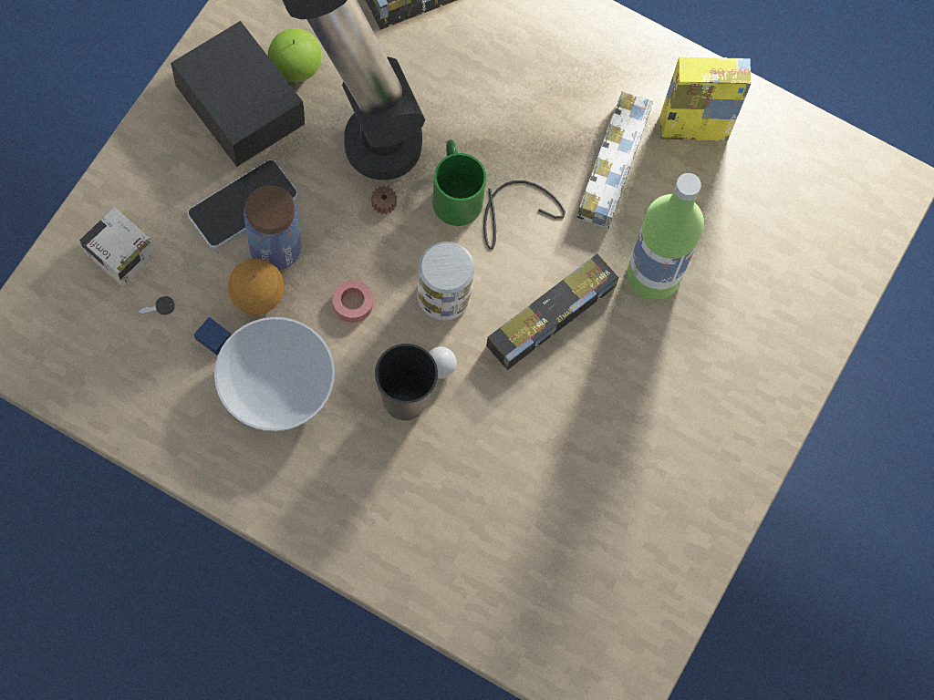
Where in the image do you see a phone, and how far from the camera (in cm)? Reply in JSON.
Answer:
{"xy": [229, 203], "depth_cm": 254.8}

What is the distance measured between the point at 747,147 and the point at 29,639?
1.461 meters

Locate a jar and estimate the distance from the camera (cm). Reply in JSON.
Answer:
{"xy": [273, 226], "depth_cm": 239.8}

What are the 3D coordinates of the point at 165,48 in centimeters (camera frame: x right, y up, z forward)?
(-57.1, 57.1, 348.4)

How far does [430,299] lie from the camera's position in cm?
245.2

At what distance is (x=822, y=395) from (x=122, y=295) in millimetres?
963

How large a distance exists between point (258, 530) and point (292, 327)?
0.274 metres

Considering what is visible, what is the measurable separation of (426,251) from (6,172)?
4.124 feet

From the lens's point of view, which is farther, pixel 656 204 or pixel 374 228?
pixel 374 228

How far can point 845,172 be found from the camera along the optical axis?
2.617m

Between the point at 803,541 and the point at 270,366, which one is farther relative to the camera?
the point at 803,541

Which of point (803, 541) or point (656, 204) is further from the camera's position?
point (803, 541)

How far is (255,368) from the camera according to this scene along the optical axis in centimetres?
247.4

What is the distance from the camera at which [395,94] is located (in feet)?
7.893

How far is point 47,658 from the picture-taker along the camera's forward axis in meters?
3.096

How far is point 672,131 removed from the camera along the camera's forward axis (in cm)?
259.7

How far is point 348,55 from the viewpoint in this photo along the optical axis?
2237 mm

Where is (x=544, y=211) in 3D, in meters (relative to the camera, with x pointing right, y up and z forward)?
(0.109, 0.193, 2.571)

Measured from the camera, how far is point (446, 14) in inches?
105.18
